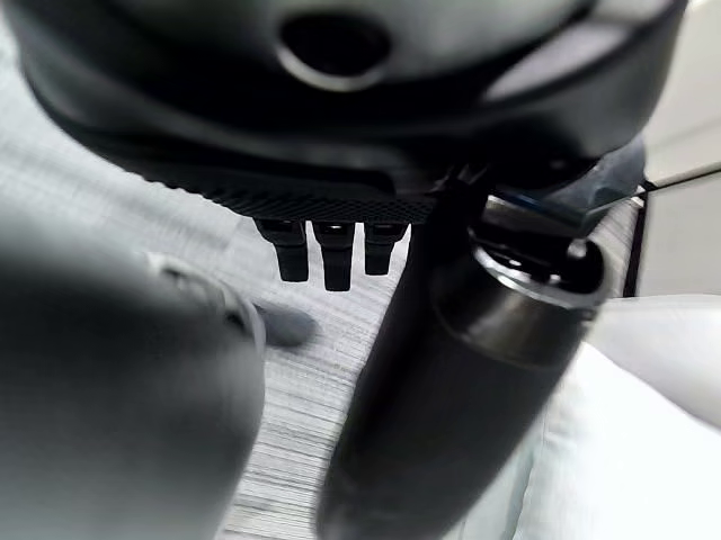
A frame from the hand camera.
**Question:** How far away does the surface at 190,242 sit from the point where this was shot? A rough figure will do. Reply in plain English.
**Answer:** Maybe 537 millimetres.

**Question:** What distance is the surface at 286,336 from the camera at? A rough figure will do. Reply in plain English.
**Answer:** Roughly 589 millimetres.

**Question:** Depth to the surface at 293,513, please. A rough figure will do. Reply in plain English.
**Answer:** Roughly 568 millimetres.

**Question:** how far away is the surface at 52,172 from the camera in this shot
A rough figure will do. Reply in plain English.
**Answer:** That's 474 millimetres.

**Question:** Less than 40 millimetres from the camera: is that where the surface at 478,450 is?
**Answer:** No.

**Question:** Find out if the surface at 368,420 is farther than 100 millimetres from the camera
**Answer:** No.

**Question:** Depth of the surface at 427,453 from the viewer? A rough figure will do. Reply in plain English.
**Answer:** Maybe 79 millimetres.

